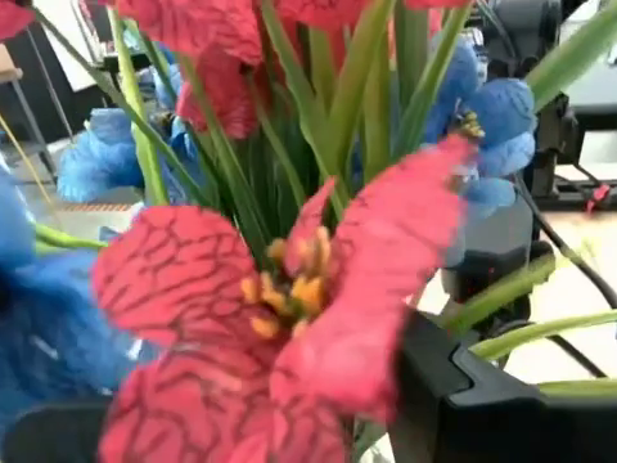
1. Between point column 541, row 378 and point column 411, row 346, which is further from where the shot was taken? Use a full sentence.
For point column 411, row 346 versus point column 541, row 378, the deeper object is point column 541, row 378.
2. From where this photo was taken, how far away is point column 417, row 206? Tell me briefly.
Point column 417, row 206 is at a depth of 3.0 inches.
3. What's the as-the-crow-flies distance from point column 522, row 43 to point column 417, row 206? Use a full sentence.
Going straight from point column 522, row 43 to point column 417, row 206 covers 11.4 inches.
